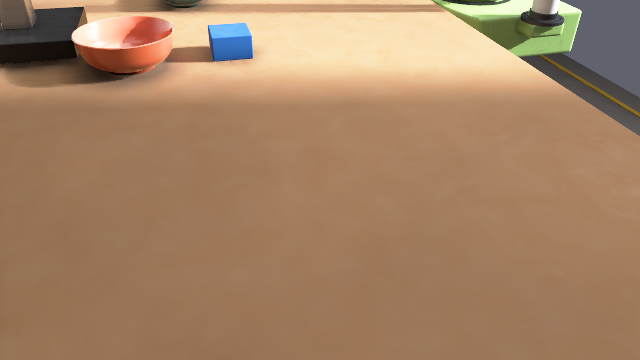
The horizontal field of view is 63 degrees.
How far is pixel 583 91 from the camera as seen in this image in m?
2.81

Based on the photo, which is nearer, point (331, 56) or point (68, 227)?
point (68, 227)

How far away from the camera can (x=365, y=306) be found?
425mm

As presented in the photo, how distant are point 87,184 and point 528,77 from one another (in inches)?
25.55

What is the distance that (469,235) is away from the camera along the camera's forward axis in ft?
1.64

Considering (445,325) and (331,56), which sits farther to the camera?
(331,56)

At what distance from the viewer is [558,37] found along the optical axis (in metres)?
1.20

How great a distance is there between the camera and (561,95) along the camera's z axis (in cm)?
76.4

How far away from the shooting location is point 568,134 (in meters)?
0.67

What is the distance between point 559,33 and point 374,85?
592mm

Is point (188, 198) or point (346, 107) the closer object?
point (188, 198)

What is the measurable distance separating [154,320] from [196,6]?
33.02 inches

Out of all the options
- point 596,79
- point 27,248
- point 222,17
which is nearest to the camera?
point 27,248

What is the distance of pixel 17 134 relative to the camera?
2.110 feet

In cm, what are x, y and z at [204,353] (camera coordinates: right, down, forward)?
(-8.5, 12.8, 38.5)

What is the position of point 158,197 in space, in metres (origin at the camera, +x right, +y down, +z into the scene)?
(-0.167, 0.018, 0.542)

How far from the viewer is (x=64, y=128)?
2.158ft

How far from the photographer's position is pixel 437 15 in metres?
1.07

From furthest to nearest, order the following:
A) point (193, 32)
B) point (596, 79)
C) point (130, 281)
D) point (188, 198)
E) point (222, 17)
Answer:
point (596, 79) → point (222, 17) → point (193, 32) → point (188, 198) → point (130, 281)

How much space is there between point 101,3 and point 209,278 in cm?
87.1

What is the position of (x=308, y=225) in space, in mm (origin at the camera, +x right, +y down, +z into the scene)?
(-11, 44, 509)

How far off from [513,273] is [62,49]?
2.392ft

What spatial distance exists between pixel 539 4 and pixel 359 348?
97.2cm
